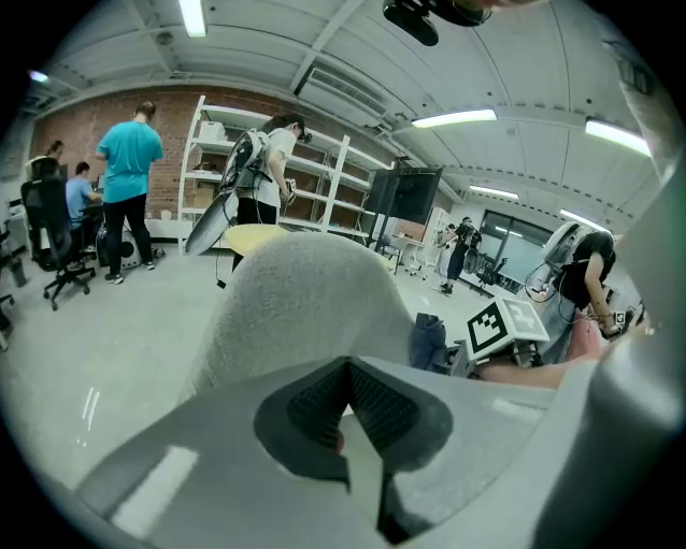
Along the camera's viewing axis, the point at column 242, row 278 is 0.2 meters out.
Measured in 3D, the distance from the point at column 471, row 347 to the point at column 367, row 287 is 0.2 meters.
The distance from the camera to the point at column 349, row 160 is 2.6 meters.
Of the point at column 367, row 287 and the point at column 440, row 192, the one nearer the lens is the point at column 367, row 287.
